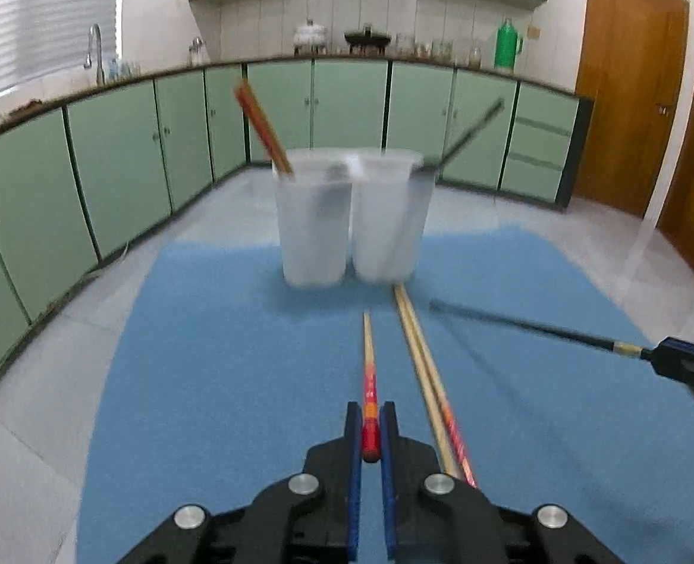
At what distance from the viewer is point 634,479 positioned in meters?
0.183

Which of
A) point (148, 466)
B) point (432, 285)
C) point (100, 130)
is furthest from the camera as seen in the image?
point (100, 130)

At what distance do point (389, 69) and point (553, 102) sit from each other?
3.125 ft

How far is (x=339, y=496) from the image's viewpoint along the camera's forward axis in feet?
0.230

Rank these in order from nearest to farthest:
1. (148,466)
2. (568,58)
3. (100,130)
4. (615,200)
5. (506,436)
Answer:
(148,466), (506,436), (100,130), (568,58), (615,200)

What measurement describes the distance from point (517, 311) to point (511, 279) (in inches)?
2.50

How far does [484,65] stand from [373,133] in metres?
0.925

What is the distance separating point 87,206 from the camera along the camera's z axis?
1180 mm

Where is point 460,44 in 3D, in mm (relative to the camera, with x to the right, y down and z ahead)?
(746, -1690, 2077)

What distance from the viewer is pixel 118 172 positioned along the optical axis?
129.1 cm

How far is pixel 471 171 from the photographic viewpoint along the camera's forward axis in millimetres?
2062

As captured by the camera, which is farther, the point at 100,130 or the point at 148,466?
the point at 100,130

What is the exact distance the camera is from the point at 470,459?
0.706ft

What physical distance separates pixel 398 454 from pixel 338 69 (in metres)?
2.272

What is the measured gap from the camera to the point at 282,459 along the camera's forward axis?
21.7 centimetres

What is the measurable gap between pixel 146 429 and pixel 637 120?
3.160 metres

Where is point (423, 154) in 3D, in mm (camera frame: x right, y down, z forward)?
(451, -782, 2096)

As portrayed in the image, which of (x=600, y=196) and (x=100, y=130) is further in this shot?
(x=600, y=196)

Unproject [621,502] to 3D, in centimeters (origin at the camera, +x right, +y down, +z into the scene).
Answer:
(19.7, 15.2, 17.1)

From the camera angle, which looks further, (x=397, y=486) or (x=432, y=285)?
(x=432, y=285)

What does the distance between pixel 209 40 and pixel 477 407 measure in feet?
10.206

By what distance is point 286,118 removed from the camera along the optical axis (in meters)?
2.188

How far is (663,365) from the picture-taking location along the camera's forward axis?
0.138 metres
